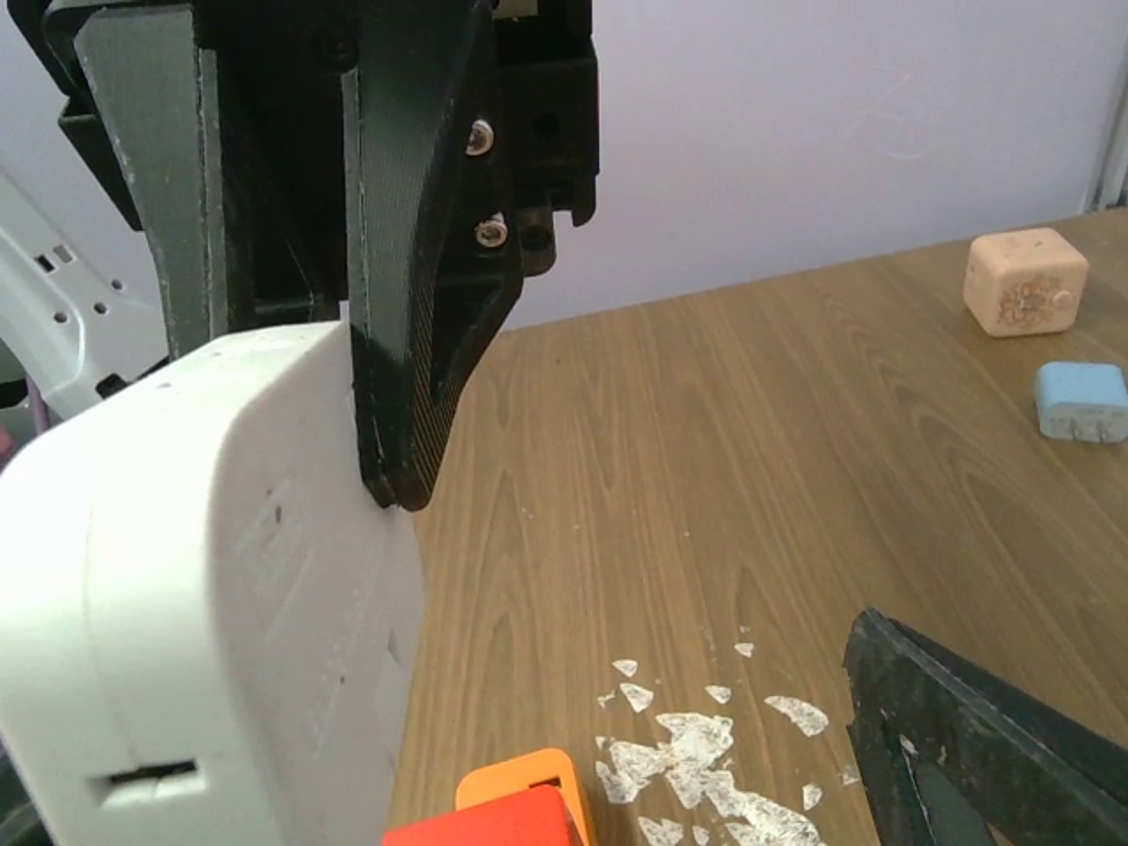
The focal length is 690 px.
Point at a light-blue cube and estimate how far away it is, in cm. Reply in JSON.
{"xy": [1083, 397], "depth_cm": 38.8}
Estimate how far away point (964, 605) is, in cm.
33.0
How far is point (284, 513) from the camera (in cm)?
6.2
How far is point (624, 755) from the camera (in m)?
0.305
